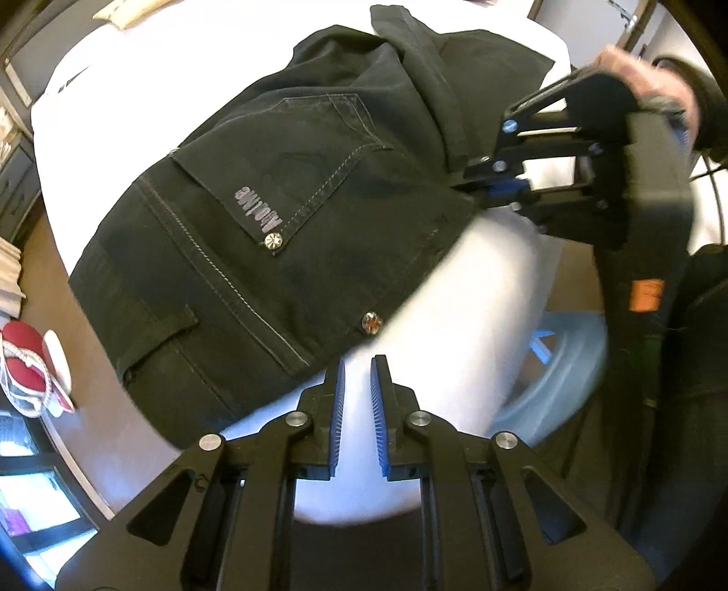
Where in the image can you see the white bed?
[478,328]

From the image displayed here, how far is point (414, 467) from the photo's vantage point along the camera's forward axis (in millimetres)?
60

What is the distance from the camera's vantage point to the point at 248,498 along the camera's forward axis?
43 millimetres

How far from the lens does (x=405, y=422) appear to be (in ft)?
0.24

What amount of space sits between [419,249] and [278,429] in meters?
0.11

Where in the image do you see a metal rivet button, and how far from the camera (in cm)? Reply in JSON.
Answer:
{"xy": [371, 322], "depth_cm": 13.0}

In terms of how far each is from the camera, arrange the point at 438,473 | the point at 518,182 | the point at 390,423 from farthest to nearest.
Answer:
the point at 518,182 → the point at 390,423 → the point at 438,473

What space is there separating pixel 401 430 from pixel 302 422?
0.03m

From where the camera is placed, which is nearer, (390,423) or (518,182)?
(390,423)

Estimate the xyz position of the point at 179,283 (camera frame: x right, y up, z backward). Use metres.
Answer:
(-0.086, 0.006, -0.113)

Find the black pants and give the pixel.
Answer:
[282,218]

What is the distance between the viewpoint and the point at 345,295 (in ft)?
0.43

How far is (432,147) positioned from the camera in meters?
0.16

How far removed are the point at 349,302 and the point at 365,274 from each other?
0.052 ft

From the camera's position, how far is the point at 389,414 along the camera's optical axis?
0.08 m

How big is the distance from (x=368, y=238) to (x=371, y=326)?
0.04 m

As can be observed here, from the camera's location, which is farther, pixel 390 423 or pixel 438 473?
pixel 390 423

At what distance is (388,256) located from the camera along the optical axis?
5.36 inches

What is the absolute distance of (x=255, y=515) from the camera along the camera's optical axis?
3.8 cm

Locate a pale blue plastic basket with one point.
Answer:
(564,363)

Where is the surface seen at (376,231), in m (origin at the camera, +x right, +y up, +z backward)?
(0.009, 0.032, -0.137)
